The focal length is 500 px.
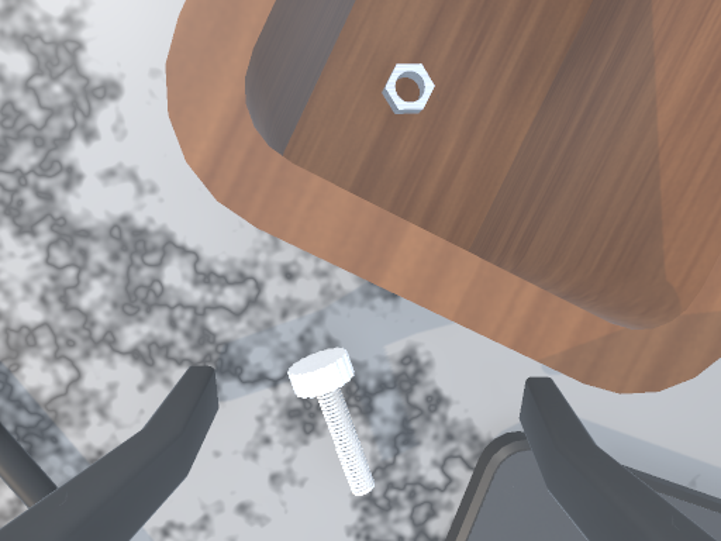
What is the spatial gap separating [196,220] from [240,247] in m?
0.012

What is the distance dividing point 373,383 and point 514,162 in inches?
2.50

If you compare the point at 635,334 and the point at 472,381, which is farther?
the point at 472,381

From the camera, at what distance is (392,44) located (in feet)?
0.374

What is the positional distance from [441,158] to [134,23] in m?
0.075

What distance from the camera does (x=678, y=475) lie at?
0.138 metres

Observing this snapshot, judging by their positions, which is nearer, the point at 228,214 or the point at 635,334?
the point at 635,334

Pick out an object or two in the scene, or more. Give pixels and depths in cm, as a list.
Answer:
- nut (418, 79): 11.3 cm
- bin (487, 165): 12.0 cm
- bolt (323, 381): 10.9 cm

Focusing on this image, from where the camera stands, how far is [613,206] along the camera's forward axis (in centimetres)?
7.2

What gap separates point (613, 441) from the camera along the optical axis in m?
0.135

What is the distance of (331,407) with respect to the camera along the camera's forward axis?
0.115 meters

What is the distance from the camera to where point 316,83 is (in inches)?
4.44

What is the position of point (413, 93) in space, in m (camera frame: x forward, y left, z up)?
(0.116, -0.012, 0.041)

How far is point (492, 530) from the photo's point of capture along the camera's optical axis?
124 mm

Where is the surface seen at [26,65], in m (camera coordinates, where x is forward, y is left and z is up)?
(0.109, 0.072, 0.044)

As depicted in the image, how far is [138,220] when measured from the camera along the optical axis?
115 millimetres

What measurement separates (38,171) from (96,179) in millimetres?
12
